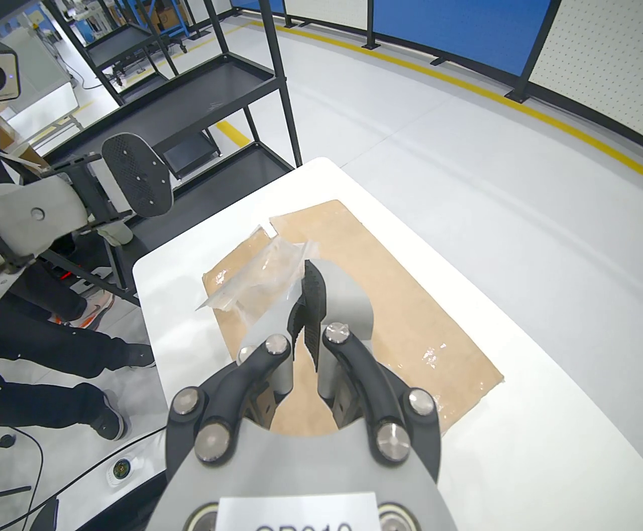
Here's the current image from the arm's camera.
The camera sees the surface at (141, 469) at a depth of 622 millimetres.
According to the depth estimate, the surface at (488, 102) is 1592 millimetres from the camera.
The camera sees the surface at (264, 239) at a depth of 339 millimetres.
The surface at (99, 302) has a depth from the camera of 1190 millimetres.
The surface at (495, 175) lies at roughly 1295 millimetres from the camera.
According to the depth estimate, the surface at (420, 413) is 74 millimetres from the camera.
